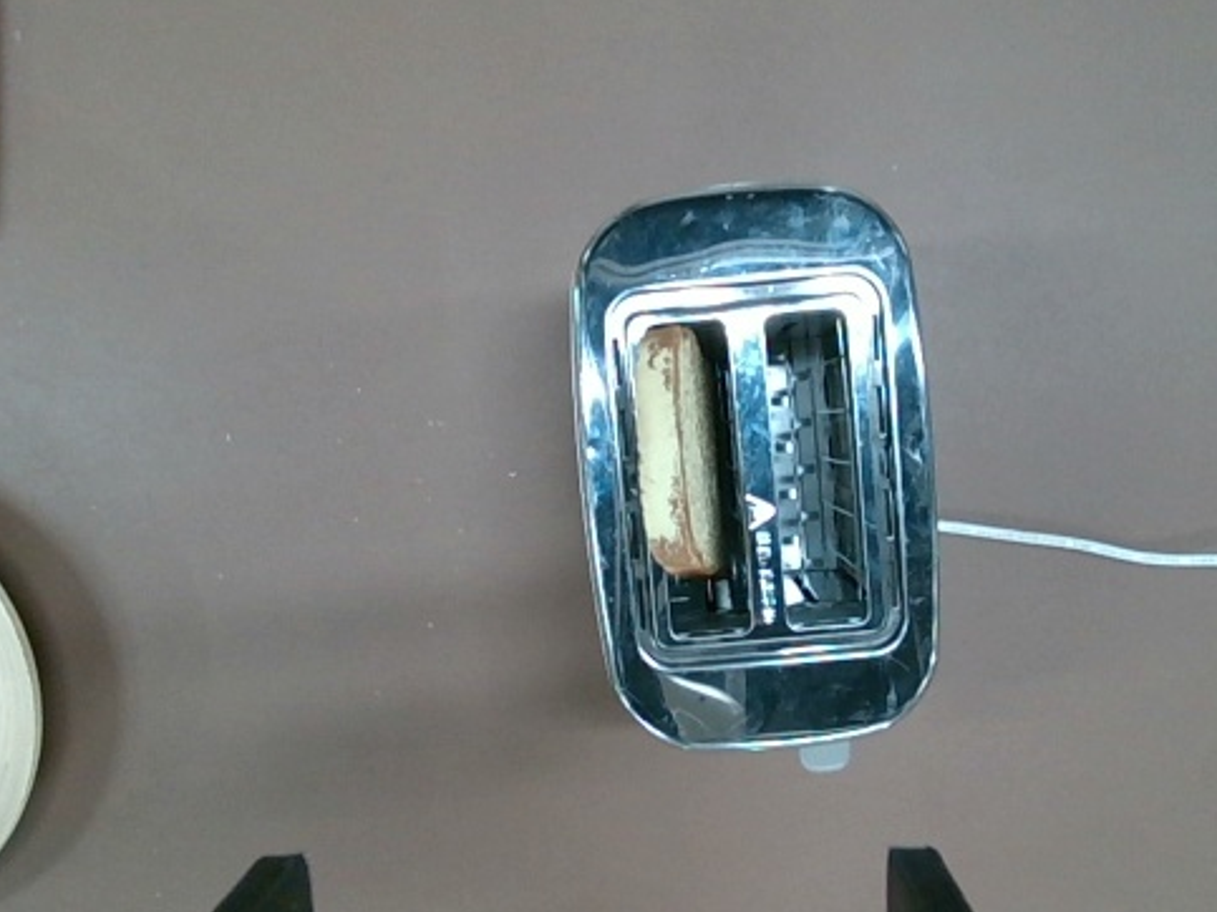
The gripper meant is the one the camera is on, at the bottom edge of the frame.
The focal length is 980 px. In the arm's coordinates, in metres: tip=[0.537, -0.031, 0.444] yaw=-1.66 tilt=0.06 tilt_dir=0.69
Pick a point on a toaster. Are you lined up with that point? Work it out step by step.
Toaster: pixel (747, 351)
Spot straight below the gripper: (664, 601)
Offset right in the image ≈ 0.038 m
Offset up in the image ≈ 0.111 m
Image right, in the arm's axes = (cos(yaw), sin(yaw)) = (cos(-1.66), sin(-1.66)) = (-0.089, -0.996)
Image up, in the arm's axes = (-sin(yaw), cos(yaw)) = (0.996, -0.089)
Move = offset right · image right + offset up · image up = 0.038 · (-0.089, -0.996) + 0.111 · (0.996, -0.089) = (0.107, -0.048) m
New position = tip + move = (0.537, -0.031) + (0.107, -0.048) = (0.644, -0.079) m
Length of the move = √(0.107² + (-0.048)²) = 0.117 m
Lined up (within 0.02 m)? 0.117 ≥ 0.02, so no
